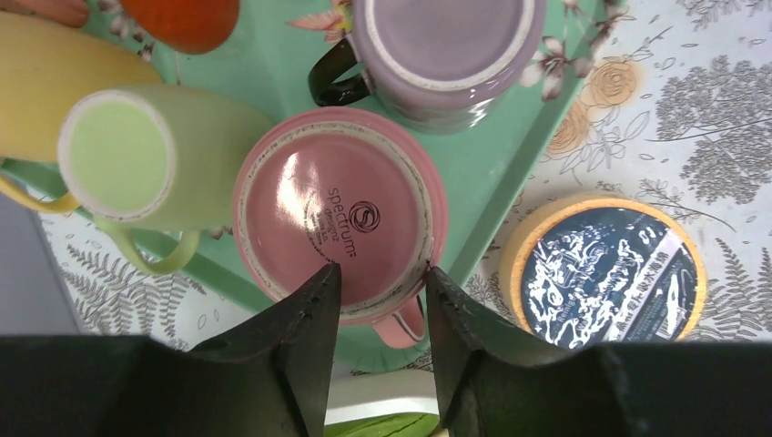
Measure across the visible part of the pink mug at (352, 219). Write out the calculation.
Actual size ≈ 8.1 cm
Edges: (238, 177), (443, 252)
Size in pixels = sqrt((443 - 238)^2 + (252 - 177)^2) = 218 px
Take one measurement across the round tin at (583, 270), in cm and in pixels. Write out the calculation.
Actual size ≈ 10.3 cm
Edges: (509, 277), (701, 261)
Size in pixels = sqrt((701 - 509)^2 + (277 - 261)^2) = 193 px
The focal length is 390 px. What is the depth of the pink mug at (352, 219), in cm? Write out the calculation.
Depth = focal length * actual size / size in pixels = 390 * 8.1 / 218 = 14.5 cm
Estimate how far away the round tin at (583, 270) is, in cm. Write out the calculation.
Depth = focal length * actual size / size in pixels = 390 * 10.3 / 193 = 20.8 cm
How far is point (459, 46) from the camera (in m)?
0.164
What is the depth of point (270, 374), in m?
0.061
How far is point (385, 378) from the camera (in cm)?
25.8
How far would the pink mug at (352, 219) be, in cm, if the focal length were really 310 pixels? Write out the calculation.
Depth = focal length * actual size / size in pixels = 310 * 8.1 / 218 = 11.5 cm
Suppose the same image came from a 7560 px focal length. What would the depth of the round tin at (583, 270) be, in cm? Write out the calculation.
Depth = focal length * actual size / size in pixels = 7560 * 10.3 / 193 = 403.5 cm
